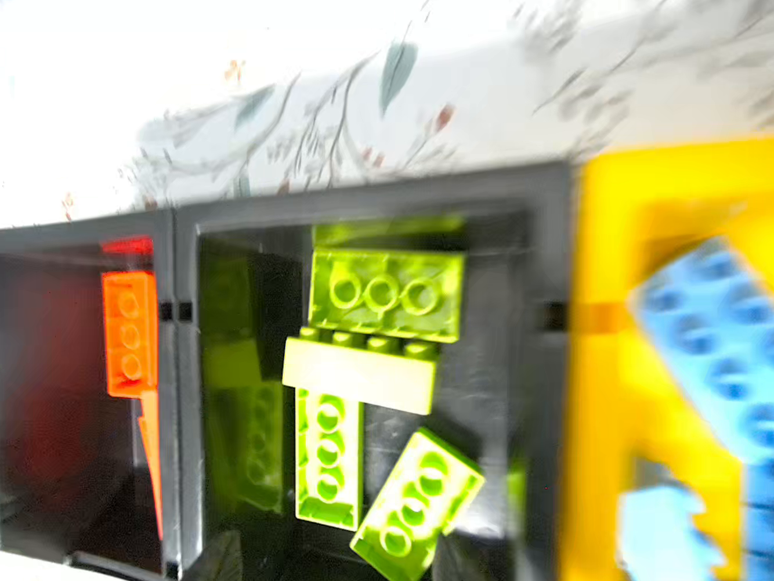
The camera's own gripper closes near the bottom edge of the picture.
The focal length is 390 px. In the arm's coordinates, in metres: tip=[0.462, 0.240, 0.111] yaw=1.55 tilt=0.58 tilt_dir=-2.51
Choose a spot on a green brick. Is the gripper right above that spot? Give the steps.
Green brick: pixel (433, 484)
Spot straight below the gripper: (413, 456)
Offset right in the image ≈ 0.008 m
Offset up in the image ≈ -0.011 m
Image right, in the arm's axes = (cos(yaw), sin(yaw)) = (cos(1.55), sin(1.55)) = (0.021, 1.000)
Image up, in the arm's axes = (-sin(yaw), cos(yaw)) = (-1.000, 0.021)
Move = offset right × image right + offset up × image up = 0.008 × (0.021, 1.000) + (-0.011) × (-1.000, 0.021) = (0.011, 0.008) m
Goal = tip + move = (0.462, 0.240) + (0.011, 0.008) = (0.473, 0.248) m
Distance to move = √(0.011² + 0.008²) = 0.014 m
Lined up (within 0.02 m)? 0.014 < 0.02, so yes
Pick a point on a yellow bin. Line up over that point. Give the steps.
Yellow bin: pixel (773, 182)
Spot straight below the gripper: (413, 456)
Offset right in the image ≈ 0.085 m
Offset up in the image ≈ 0.080 m
Image right, in the arm's axes = (cos(yaw), sin(yaw)) = (cos(1.55), sin(1.55)) = (0.021, 1.000)
Image up, in the arm's axes = (-sin(yaw), cos(yaw)) = (-1.000, 0.021)
Move = offset right × image right + offset up × image up = 0.085 × (0.021, 1.000) + 0.080 × (-1.000, 0.021) = (-0.078, 0.087) m
Goal = tip + move = (0.462, 0.240) + (-0.078, 0.087) = (0.384, 0.327) m
Distance to move = √((-0.078)² + 0.087²) = 0.117 m
Already lined up (within 0.02 m)? 0.117 ≥ 0.02, so no
